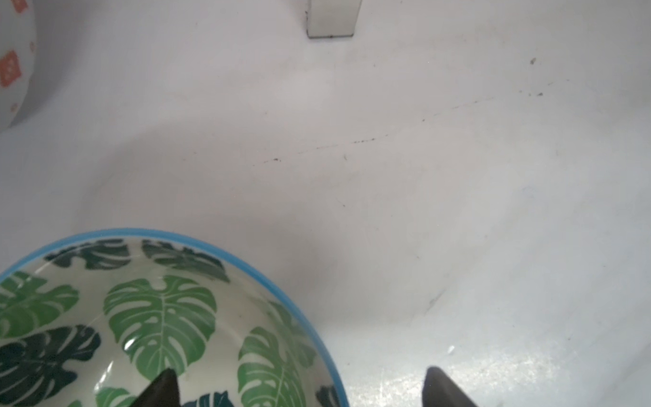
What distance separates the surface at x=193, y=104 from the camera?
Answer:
13.7 centimetres.
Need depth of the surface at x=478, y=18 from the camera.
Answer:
14.3 centimetres.
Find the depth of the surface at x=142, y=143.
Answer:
13.6 centimetres.
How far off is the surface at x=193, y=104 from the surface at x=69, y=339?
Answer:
9.9 centimetres.
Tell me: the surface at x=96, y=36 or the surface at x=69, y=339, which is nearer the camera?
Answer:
The surface at x=69, y=339.
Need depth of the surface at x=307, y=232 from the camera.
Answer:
14.1 centimetres.
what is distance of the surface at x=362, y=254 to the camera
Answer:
14.2 centimetres.
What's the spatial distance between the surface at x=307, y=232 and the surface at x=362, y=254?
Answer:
2.6 centimetres.
